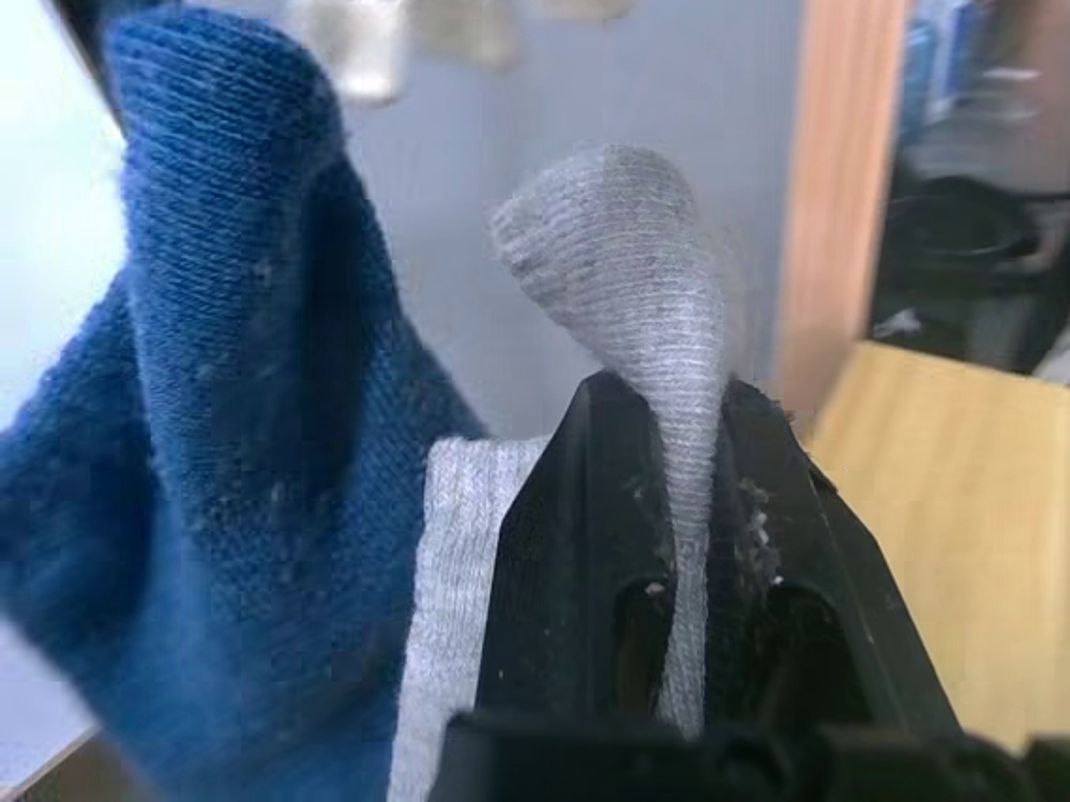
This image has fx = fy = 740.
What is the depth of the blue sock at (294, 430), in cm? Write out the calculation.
Actual size ≈ 4.4 cm
Edge pixels: (53, 368), (425, 465)
Size in pixels = √((425 − 53)² + (465 − 368)²) = 384 px
Distance = focal length × actual size / size in pixels = 740 × 4.4 / 384 = 8.5 cm
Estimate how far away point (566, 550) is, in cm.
6.6
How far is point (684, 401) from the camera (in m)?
0.078
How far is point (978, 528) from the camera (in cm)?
33.0
